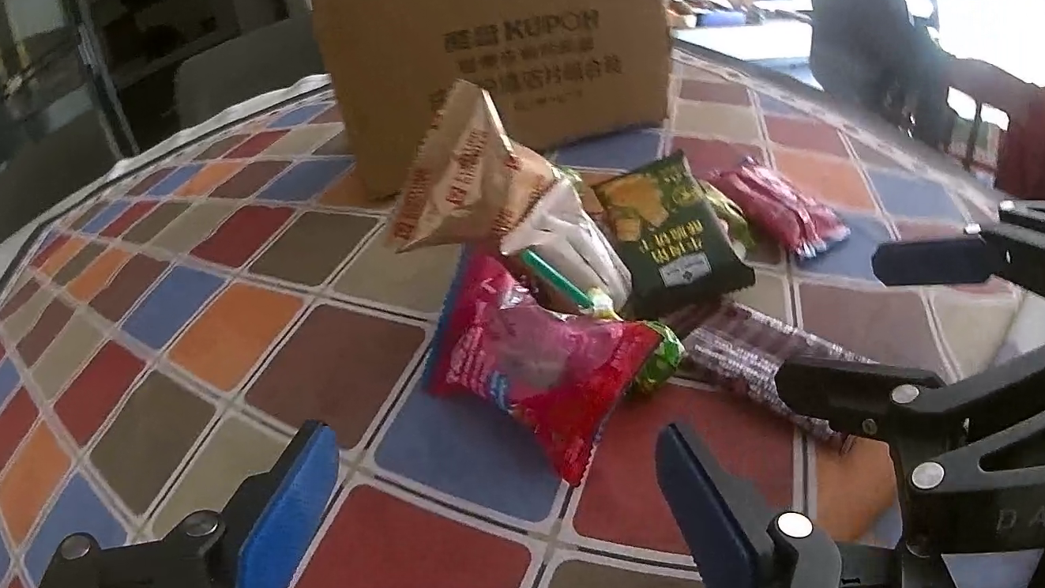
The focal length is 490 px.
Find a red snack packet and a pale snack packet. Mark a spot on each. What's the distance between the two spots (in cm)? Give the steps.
Red snack packet: at (555, 372), depth ≈ 14.6 cm
Pale snack packet: at (471, 182), depth ≈ 16.7 cm
Offset in the image plane ≈ 6.8 cm
Depth offset = 16.7 - 14.6 = 2.1 cm
Straight-line distance = sqrt(offset in the image plane^2 + depth offset^2) = sqrt(6.8^2 + 2.1^2) = 7.1 cm
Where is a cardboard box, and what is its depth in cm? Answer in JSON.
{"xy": [555, 19], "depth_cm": 25.9}
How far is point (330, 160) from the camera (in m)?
0.38
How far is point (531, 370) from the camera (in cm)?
14.8
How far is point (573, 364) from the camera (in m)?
0.14
